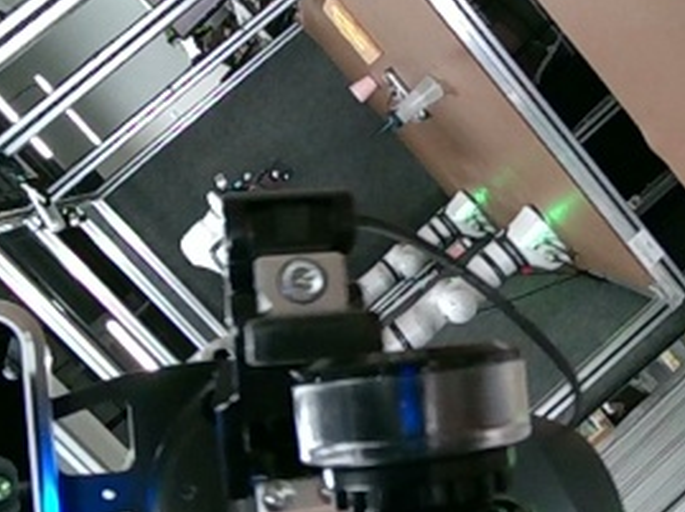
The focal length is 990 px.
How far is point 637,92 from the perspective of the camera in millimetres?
1325

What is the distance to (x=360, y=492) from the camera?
5.78 inches

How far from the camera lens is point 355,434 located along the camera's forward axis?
14.5 cm

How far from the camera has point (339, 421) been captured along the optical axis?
0.480 feet

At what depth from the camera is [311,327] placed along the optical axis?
0.243m

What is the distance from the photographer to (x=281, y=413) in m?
0.242

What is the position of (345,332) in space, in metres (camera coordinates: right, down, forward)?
(0.001, 0.019, 0.244)

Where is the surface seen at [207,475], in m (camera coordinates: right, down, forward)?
(-0.033, 0.056, 0.260)

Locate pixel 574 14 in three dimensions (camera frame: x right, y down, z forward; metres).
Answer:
(0.316, -0.331, 1.313)

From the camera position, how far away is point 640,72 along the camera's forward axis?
1268 millimetres

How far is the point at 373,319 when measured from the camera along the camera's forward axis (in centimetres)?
24.8

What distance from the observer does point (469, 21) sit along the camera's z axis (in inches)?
81.77
